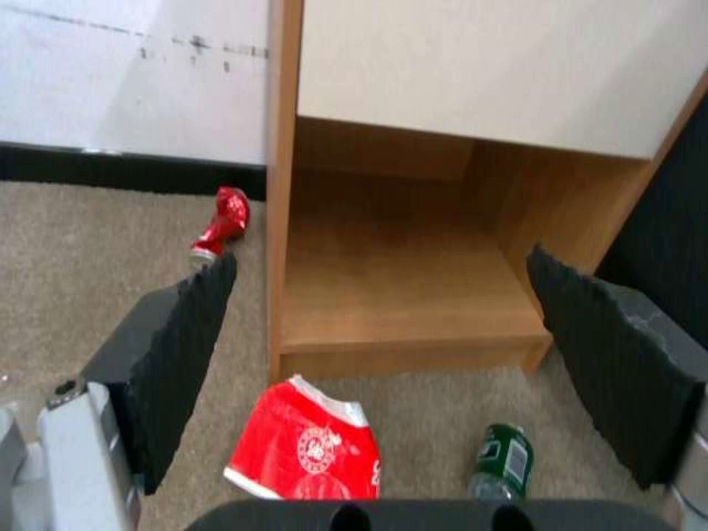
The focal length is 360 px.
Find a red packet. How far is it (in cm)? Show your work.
Pixel: (306, 447)
Edge pixels: (247, 421), (378, 483)
Size in pixels = sqrt((378 - 247)^2 + (483 - 421)^2) = 145 px
Physical size: about 15.4 cm
Distance from the camera = focal length * physical size / size in pixels = 360 * 15.4 / 145 = 38.2 cm
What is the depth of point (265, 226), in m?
0.651
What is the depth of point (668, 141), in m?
0.363
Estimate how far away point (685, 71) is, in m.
0.321
